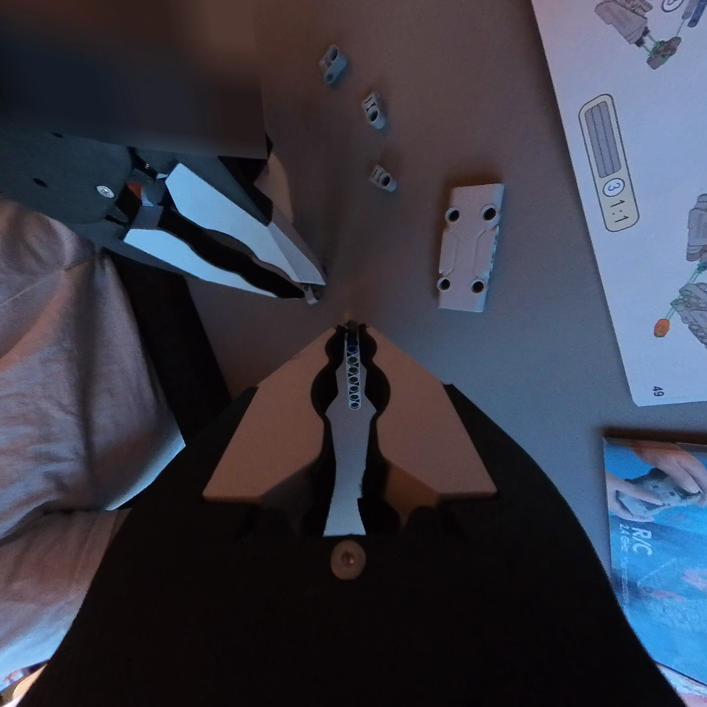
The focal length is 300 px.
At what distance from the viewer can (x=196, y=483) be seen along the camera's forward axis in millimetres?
66

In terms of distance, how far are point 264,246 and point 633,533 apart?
0.219m

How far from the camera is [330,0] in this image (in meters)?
0.156

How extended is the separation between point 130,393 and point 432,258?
1.040ft

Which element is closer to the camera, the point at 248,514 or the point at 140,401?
the point at 248,514

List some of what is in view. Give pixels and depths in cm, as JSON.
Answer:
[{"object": "instruction booklet", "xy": [631, 153], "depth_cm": 10.7}, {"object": "blue box", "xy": [657, 535], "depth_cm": 12.8}]

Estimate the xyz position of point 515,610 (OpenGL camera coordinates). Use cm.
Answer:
(2.4, -3.9, -4.5)

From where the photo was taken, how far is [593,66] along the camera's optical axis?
105mm

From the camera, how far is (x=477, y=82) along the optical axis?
13.0cm

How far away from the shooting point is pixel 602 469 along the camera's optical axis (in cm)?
13.8

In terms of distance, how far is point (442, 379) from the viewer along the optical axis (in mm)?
172

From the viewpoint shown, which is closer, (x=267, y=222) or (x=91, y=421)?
(x=267, y=222)

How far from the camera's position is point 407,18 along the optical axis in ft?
0.456

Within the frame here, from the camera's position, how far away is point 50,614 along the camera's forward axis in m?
0.207

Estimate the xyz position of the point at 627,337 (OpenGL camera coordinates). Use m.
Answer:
(0.112, 0.007, -0.121)

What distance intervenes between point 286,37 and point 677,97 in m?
0.195

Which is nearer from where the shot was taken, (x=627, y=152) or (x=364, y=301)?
(x=627, y=152)

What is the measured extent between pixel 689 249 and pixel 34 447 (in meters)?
0.404
